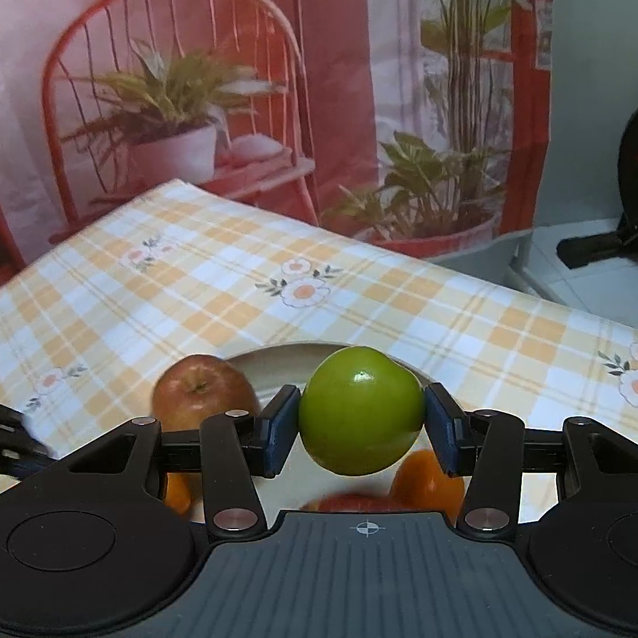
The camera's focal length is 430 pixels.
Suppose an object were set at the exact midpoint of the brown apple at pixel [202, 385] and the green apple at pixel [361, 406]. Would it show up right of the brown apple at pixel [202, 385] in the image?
Yes.

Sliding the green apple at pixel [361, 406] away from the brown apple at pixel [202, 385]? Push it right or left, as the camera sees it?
Right.

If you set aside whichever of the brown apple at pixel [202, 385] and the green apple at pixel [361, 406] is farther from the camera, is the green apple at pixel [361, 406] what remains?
Yes.

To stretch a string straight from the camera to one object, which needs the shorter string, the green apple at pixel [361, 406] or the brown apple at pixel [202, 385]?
The green apple.

